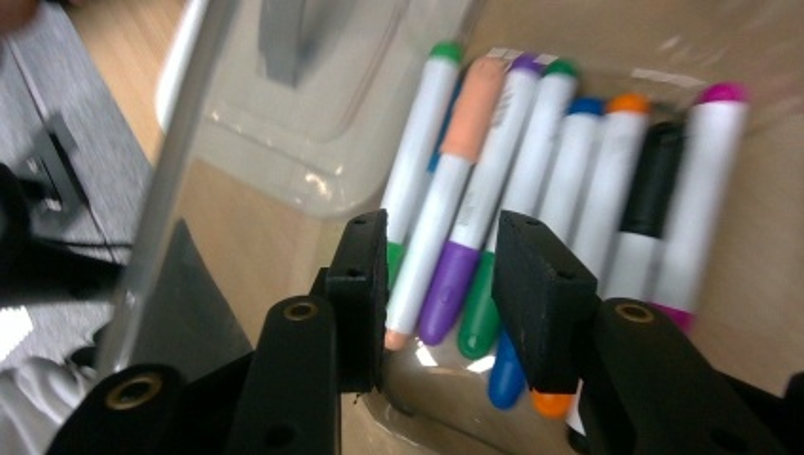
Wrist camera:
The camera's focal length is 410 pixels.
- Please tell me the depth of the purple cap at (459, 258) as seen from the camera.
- about 0.181 meters
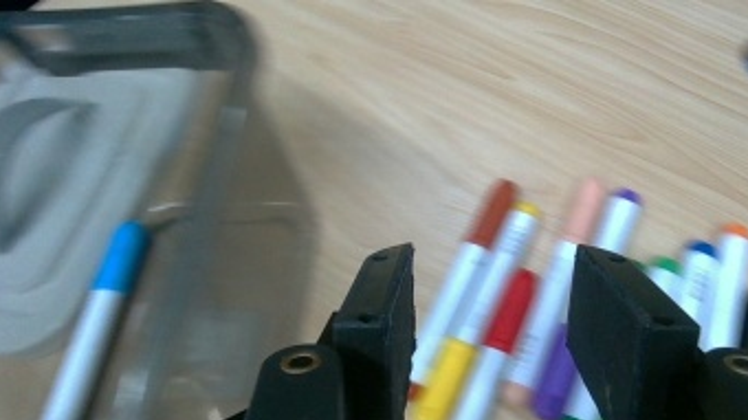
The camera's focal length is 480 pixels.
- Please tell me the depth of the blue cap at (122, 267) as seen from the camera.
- about 0.285 meters
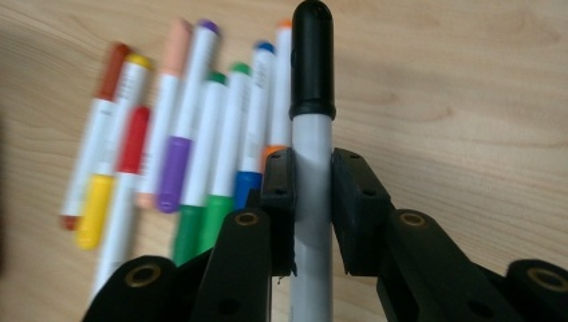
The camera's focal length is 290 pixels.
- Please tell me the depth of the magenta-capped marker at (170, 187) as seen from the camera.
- about 0.178 meters
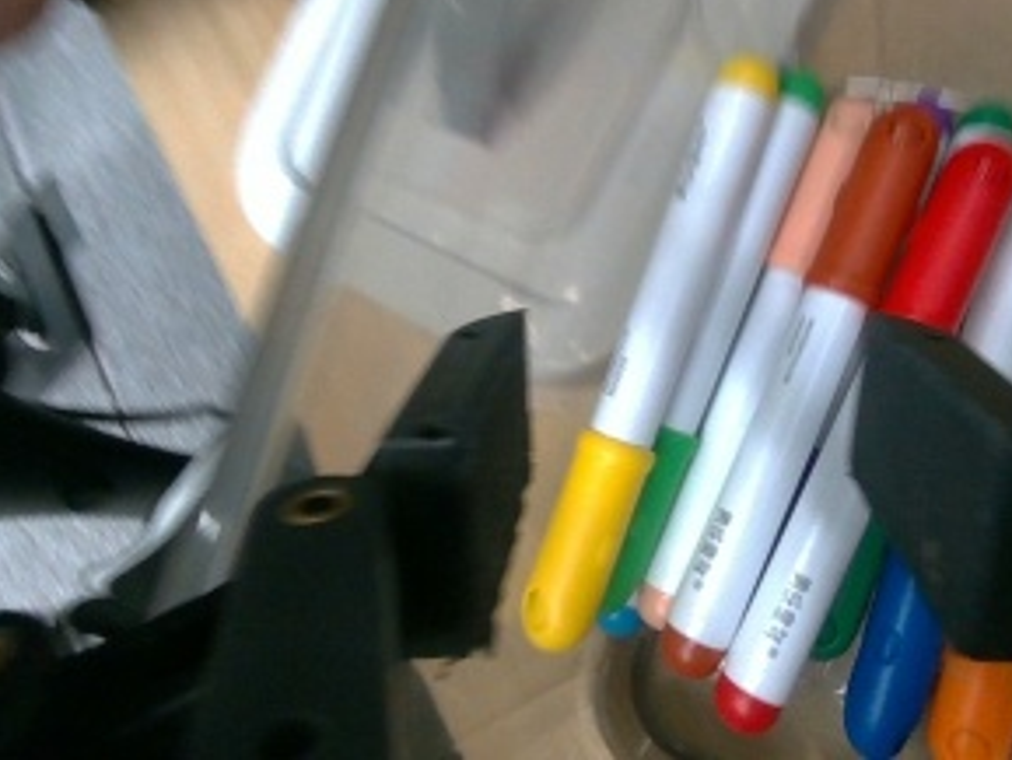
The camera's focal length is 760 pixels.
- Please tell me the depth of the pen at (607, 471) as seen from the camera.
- about 0.174 meters
